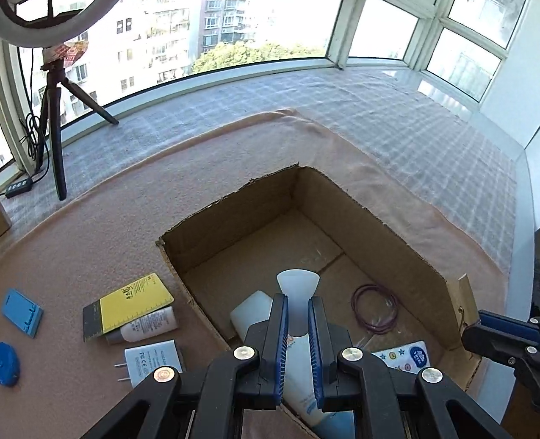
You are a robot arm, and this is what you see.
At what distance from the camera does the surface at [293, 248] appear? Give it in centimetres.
27.0
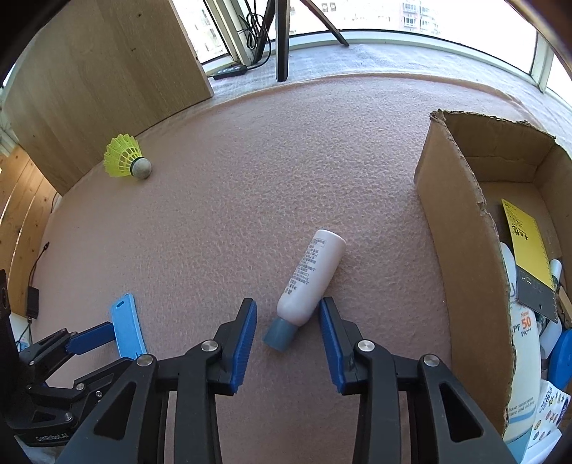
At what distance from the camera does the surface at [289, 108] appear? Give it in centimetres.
20.4
